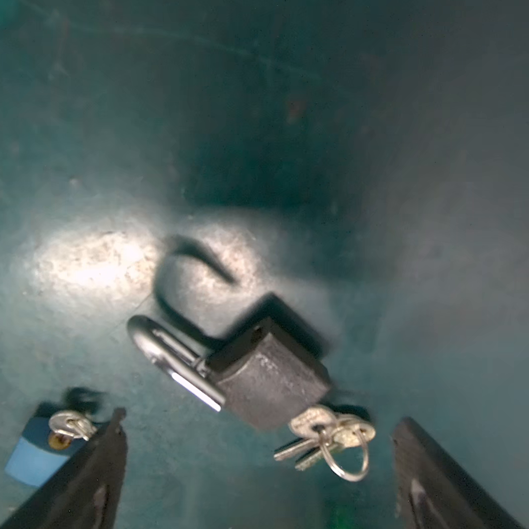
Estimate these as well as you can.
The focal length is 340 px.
| the padlock at (264, 379) distance from lens | 10.2 cm |
| jaw alignment to the padlock at (264, 379) | 0.2 cm to the right / 0.8 cm up |
